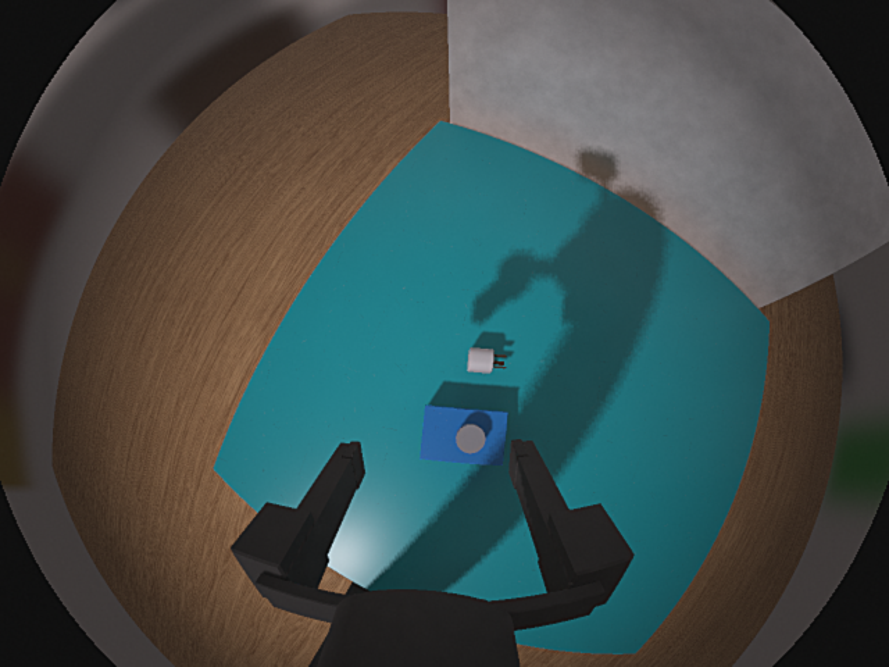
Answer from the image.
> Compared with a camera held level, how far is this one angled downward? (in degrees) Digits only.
76
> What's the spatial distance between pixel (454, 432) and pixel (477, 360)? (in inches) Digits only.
3.2
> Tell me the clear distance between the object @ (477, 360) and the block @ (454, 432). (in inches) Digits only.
1.7
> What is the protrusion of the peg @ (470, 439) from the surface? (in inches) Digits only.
0.6
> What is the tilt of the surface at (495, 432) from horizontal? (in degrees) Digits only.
0
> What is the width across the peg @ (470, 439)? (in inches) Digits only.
1.1
